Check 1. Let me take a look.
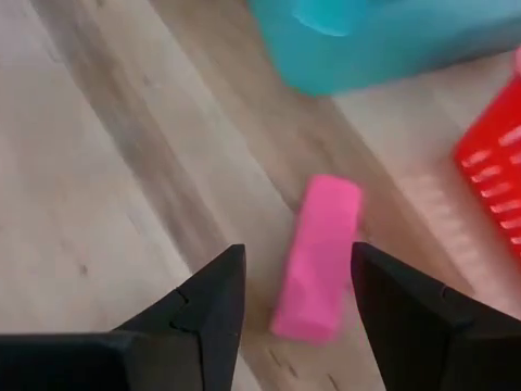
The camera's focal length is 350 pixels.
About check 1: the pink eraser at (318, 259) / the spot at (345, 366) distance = 0.041 m
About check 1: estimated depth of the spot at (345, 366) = 0.123 m
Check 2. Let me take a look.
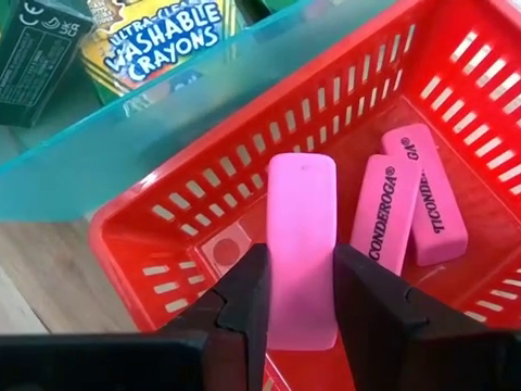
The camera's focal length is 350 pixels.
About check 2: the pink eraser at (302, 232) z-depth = 0.102 m
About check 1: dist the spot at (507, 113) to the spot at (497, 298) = 0.073 m
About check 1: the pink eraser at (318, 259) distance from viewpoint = 0.121 m
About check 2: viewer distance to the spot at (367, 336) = 0.073 m
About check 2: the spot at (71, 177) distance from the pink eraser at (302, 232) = 0.088 m
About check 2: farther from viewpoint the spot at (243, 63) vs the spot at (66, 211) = The spot at (66, 211)
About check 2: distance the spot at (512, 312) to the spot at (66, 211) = 0.178 m
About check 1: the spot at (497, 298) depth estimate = 0.135 m
